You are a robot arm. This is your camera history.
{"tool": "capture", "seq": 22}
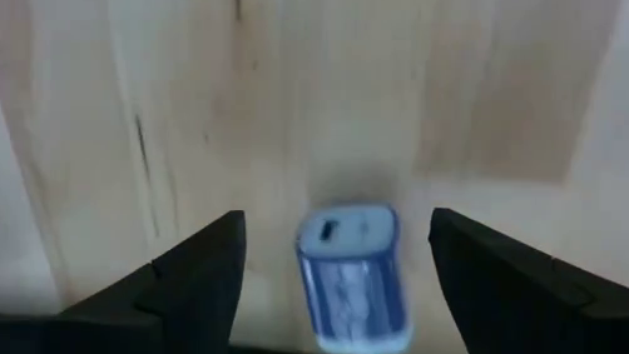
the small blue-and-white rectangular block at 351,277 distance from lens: 13 centimetres
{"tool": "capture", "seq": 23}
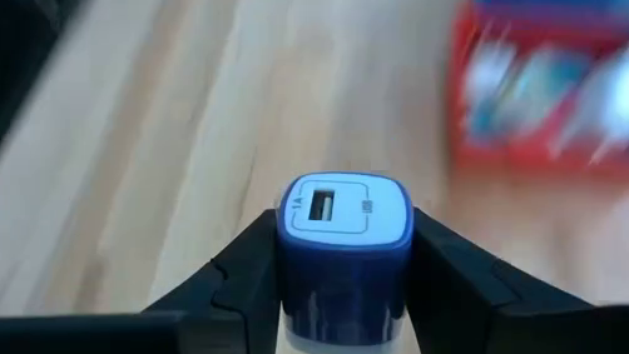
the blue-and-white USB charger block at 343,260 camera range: 9 centimetres
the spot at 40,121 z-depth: 30 centimetres
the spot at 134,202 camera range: 28 centimetres
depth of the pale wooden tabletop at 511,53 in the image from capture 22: 12 centimetres
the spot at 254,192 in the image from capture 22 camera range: 16 centimetres
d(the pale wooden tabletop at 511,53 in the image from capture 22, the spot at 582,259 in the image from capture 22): 8 centimetres
